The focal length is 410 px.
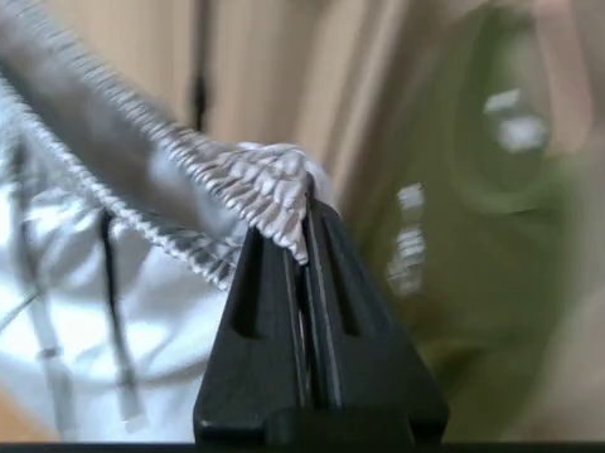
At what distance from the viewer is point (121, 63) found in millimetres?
896

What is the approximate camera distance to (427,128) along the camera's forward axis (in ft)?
1.61

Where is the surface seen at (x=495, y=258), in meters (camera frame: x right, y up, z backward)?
(0.147, -0.025, -0.328)

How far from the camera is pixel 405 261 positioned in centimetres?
47.6

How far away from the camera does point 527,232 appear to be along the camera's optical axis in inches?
11.70

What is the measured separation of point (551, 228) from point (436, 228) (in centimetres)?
14.8

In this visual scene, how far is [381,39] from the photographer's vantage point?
54.8 cm

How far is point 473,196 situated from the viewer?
1.208 feet

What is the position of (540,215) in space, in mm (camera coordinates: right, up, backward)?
(157, 7, -288)

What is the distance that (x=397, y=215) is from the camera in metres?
0.53

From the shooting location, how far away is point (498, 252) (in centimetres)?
32.7

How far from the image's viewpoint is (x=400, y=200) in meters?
0.53

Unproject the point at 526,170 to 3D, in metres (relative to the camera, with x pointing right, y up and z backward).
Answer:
(0.160, 0.040, -0.311)
